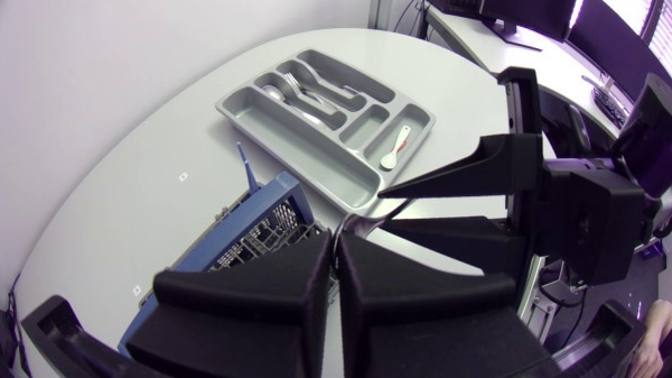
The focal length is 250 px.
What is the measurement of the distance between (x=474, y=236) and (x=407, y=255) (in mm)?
267

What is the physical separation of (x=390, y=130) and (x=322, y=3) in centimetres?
67.3

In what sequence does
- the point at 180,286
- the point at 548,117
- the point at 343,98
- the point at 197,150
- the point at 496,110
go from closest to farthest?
the point at 180,286, the point at 197,150, the point at 343,98, the point at 496,110, the point at 548,117

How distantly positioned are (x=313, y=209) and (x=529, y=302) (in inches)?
15.50

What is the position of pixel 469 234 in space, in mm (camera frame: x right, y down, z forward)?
(70, 25, 120)

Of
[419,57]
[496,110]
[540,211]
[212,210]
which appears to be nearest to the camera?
[540,211]

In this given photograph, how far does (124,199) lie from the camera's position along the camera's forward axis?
1.280 ft

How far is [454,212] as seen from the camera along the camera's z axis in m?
0.409

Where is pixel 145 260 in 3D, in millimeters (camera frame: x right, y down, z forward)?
(-328, 132, 336)

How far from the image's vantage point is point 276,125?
49.0cm

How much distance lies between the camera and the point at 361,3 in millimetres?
945

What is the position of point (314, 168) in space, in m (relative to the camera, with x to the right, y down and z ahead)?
(-0.038, -0.035, 0.441)

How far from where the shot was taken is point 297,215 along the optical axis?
24.8 cm

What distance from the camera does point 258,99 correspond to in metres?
0.481

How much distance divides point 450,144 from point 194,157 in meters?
0.525

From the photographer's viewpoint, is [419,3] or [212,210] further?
[419,3]

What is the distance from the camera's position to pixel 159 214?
1.251 ft

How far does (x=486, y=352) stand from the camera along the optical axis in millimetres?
30

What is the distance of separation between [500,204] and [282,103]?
460 millimetres

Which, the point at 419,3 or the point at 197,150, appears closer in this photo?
the point at 197,150

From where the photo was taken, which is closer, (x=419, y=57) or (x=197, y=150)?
(x=197, y=150)

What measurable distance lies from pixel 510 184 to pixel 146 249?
0.496 metres

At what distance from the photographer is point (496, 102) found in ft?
1.890
